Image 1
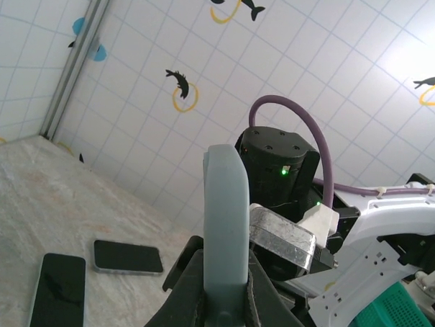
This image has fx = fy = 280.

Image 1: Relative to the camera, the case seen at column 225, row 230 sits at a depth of 71 millimeters.
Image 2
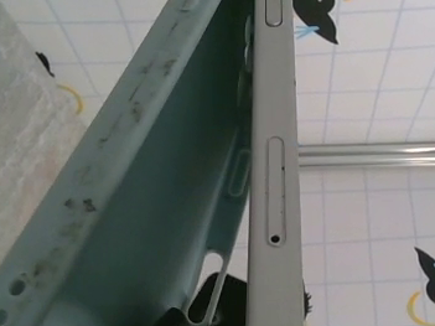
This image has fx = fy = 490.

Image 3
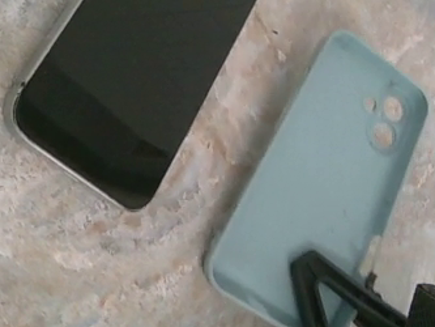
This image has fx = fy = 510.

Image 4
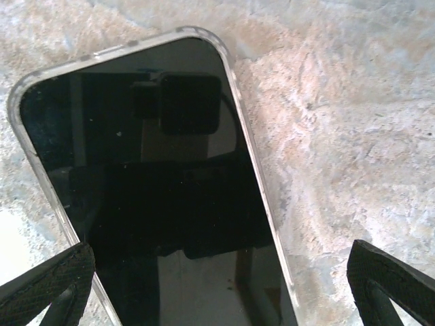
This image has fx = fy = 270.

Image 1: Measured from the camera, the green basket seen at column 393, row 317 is 935 millimeters away.
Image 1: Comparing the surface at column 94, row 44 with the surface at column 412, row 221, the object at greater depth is the surface at column 94, row 44.
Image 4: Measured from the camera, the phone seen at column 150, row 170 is 101 millimeters away.
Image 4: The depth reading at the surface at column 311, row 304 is 137 millimeters.
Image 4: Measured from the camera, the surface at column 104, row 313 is 119 millimeters away.
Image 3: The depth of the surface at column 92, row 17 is 176 millimeters.
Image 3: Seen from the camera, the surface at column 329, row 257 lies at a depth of 276 millimeters.
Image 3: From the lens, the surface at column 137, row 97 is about 195 millimeters away.
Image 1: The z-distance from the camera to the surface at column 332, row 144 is 743 millimeters.
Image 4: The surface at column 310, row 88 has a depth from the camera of 109 millimeters.
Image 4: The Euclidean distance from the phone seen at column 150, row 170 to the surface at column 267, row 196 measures 51 millimeters.
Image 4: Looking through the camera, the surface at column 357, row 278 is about 89 millimeters away.
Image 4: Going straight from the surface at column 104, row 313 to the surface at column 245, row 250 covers 70 millimeters.
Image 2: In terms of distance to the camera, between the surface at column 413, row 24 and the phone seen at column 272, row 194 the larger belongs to the surface at column 413, row 24.
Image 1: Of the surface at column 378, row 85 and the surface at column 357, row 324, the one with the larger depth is the surface at column 357, row 324.
